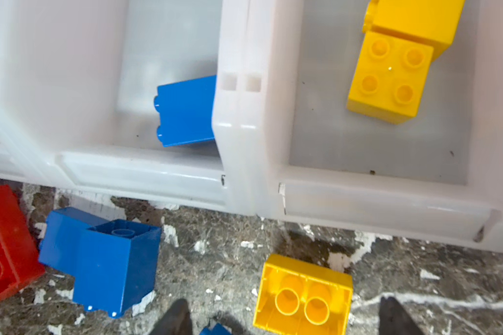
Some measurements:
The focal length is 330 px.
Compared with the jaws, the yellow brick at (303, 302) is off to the right.
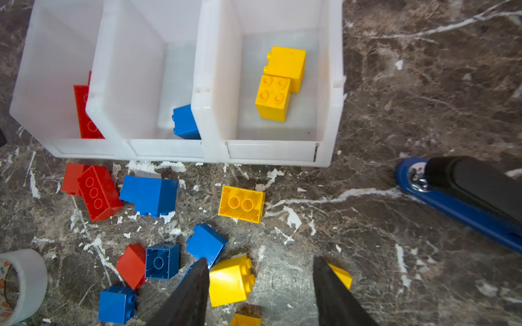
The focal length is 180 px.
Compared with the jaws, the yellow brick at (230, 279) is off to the left.
